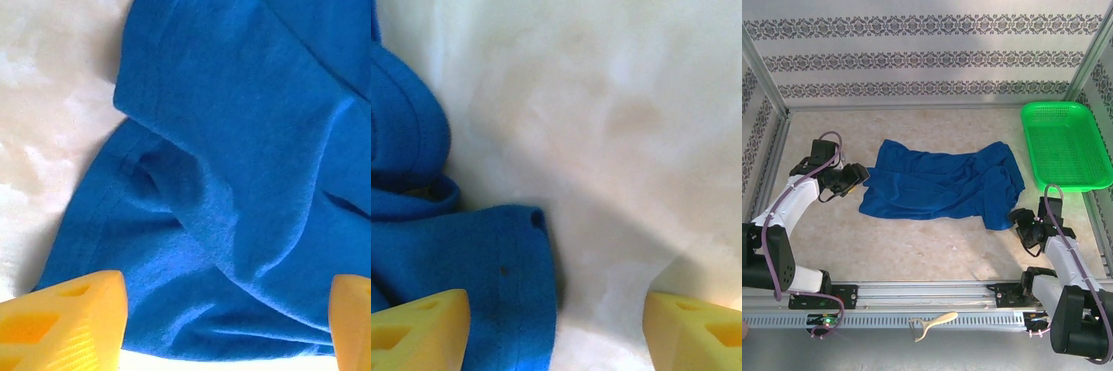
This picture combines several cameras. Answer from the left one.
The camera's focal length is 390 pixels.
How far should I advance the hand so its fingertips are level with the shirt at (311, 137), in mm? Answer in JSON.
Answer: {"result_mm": 124}
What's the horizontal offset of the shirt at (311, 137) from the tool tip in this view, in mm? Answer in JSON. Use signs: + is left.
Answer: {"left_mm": -45}
